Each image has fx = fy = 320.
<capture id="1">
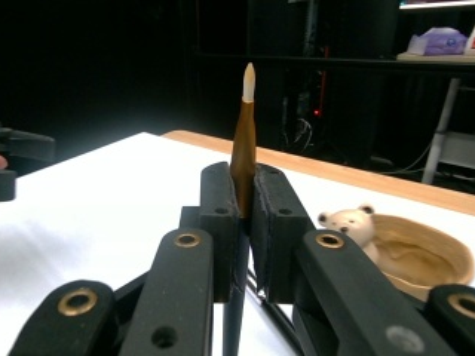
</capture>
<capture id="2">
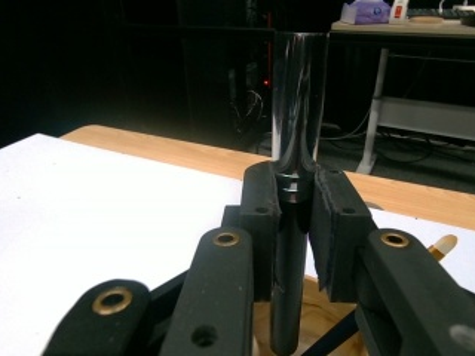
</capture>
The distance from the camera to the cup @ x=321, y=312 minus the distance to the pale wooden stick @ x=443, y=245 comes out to 5 centimeters.
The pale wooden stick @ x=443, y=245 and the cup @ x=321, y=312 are 8 centimeters apart.
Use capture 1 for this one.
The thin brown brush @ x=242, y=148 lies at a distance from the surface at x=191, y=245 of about 4 centimeters.
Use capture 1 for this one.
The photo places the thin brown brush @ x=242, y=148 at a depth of 10 centimeters.
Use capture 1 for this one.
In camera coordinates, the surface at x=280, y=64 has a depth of 122 centimeters.
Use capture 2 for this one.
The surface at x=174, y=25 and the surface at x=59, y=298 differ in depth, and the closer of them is the surface at x=59, y=298.
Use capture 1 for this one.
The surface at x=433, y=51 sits 108 centimeters from the camera.
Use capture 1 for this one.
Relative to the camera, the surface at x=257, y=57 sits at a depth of 128 centimeters.
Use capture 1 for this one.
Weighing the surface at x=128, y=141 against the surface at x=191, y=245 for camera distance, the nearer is the surface at x=191, y=245.
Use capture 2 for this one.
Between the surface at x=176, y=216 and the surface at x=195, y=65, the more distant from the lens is the surface at x=195, y=65.
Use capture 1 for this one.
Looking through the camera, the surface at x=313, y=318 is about 7 centimeters away.
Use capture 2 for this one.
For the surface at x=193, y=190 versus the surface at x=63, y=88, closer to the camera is the surface at x=193, y=190.
